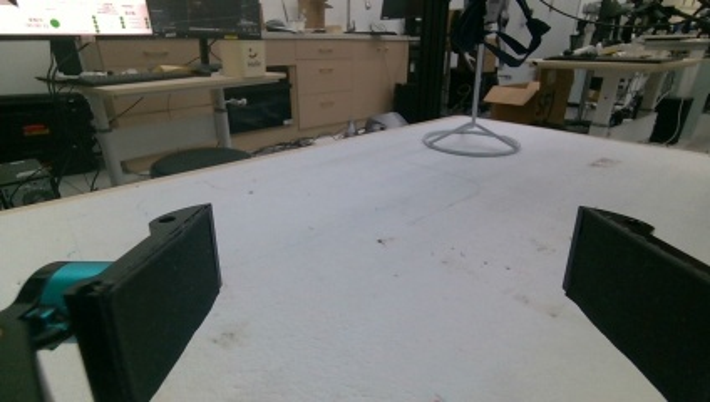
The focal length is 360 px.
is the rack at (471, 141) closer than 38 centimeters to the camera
no
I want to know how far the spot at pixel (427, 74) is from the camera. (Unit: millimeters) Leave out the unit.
2151
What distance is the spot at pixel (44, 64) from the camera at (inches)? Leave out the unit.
84
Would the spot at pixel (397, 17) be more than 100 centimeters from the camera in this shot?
yes
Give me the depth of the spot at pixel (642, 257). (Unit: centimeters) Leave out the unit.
6
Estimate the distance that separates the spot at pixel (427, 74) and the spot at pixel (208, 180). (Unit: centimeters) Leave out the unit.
199
